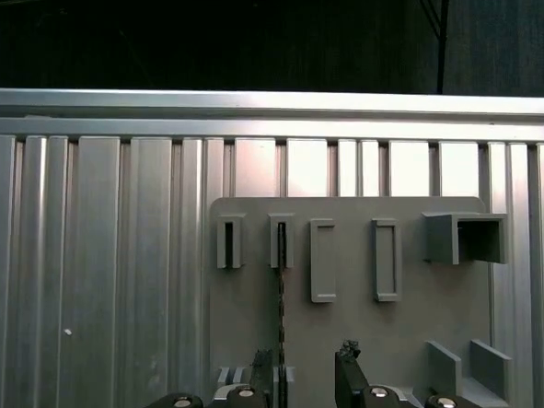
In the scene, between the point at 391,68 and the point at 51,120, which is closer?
the point at 51,120

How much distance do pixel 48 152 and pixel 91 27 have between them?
1068mm

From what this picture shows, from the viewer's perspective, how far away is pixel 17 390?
26.6cm

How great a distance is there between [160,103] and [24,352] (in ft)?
0.691

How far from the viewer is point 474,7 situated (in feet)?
3.877

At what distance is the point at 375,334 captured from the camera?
0.872 ft

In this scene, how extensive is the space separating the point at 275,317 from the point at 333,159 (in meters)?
0.127

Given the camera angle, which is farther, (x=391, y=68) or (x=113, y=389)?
(x=391, y=68)

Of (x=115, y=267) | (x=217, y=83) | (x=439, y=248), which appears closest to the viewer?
(x=439, y=248)

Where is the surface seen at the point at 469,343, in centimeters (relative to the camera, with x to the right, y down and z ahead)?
(14.8, 10.5, 26.6)

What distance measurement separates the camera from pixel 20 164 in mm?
280

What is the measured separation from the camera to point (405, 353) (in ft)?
0.870

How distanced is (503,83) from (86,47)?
132.0 centimetres

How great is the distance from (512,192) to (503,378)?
0.456ft

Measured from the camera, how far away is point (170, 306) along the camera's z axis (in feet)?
0.889

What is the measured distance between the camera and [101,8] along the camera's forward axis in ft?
3.735

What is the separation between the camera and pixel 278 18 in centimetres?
114.5

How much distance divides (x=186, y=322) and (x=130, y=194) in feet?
0.344

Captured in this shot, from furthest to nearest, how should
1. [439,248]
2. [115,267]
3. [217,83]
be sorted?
[217,83], [115,267], [439,248]

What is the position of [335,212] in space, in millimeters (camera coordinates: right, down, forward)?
(47, 6, 271)

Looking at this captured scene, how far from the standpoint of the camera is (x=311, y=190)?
0.278 meters

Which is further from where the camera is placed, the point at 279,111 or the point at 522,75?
the point at 522,75

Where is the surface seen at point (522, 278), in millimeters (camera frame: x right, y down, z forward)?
(194, 58, 276)
